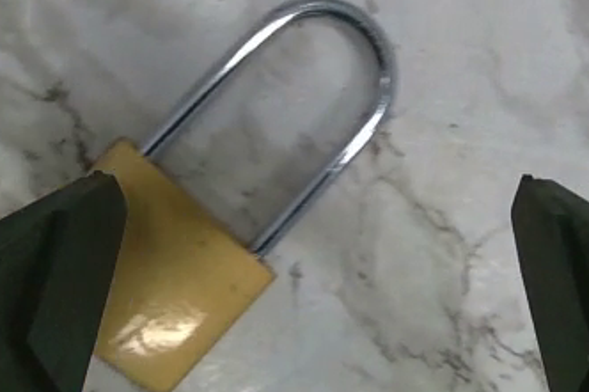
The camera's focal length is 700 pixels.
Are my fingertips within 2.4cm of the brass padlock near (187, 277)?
No.
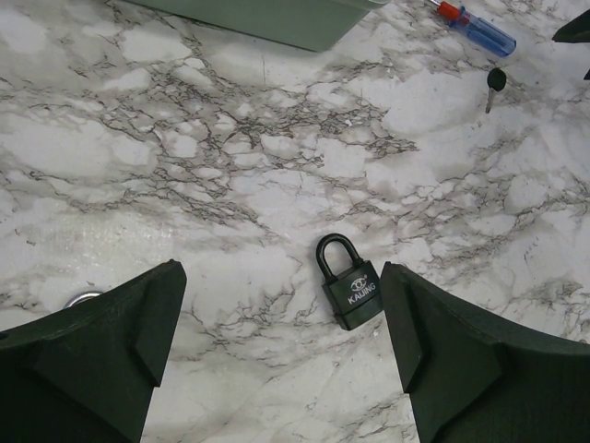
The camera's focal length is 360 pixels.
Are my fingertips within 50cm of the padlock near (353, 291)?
Yes.
